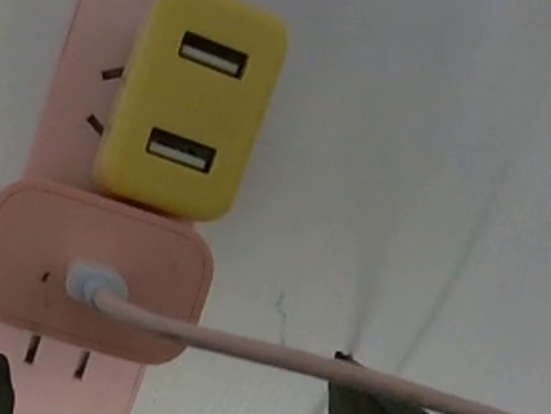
| deeper of the spot at [441, 301] and the spot at [151, 158] | The spot at [441, 301] |
| the spot at [361, 143] depth | 21.8 cm |
| the spot at [513, 301] depth estimate | 23.3 cm |
| camera depth of the spot at [27, 255] | 13.3 cm |
| real distance the spot at [27, 255] to the spot at [464, 206] | 13.8 cm |
